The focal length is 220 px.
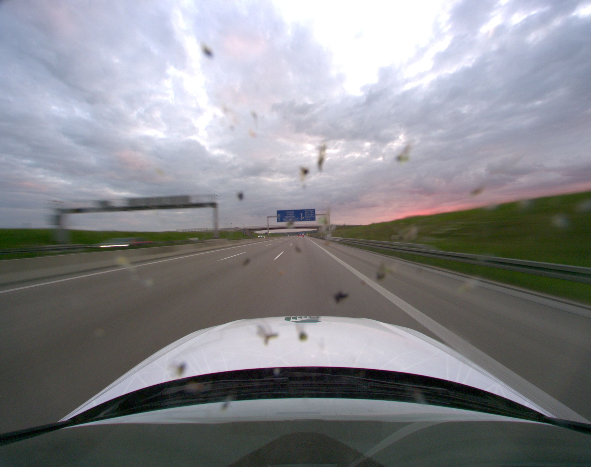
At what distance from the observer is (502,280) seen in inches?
255

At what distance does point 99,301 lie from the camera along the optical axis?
5.32 meters

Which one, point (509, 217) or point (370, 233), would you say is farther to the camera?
point (370, 233)

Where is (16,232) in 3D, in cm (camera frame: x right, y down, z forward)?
(-3476, 6, 2715)

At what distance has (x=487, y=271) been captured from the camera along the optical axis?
23.0 feet

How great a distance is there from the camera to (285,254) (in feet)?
56.7

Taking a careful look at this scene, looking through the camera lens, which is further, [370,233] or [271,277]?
[370,233]

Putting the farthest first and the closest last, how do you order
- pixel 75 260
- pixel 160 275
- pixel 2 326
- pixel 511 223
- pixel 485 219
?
pixel 485 219
pixel 511 223
pixel 75 260
pixel 160 275
pixel 2 326

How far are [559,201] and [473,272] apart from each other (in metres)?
7.37

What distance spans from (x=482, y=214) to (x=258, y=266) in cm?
1522

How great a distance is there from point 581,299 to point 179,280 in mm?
10571

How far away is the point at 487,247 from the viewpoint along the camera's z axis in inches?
430

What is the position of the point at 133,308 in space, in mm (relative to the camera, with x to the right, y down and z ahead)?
(-3634, 1634, 4824)

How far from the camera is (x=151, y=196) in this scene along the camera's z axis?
29334 millimetres

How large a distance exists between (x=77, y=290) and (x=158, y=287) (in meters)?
2.31

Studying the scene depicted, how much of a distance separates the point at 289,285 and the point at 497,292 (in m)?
5.29

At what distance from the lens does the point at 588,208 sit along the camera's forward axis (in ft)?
29.5

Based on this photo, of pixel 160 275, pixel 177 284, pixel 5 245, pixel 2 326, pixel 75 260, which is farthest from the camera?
pixel 5 245

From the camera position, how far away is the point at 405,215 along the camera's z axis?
92.2 feet

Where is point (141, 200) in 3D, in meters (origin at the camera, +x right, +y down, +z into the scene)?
(-21.14, -4.15, 29.65)

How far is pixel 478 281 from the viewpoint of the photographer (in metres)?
6.73

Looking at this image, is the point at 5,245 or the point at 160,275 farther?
the point at 5,245

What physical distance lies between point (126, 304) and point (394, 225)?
27561 millimetres
